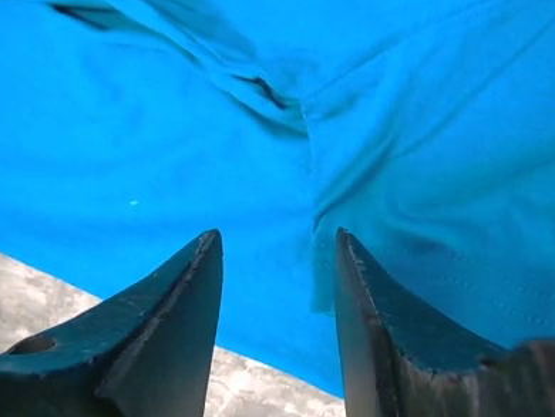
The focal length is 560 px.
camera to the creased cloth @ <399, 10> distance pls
170 mm
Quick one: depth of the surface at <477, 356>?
71 mm
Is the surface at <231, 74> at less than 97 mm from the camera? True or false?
false
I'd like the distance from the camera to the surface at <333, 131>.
187 mm
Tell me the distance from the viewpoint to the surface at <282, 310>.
209 mm
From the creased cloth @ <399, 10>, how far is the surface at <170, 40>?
87 mm
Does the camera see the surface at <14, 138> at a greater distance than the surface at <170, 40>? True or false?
true
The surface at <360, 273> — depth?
112 mm
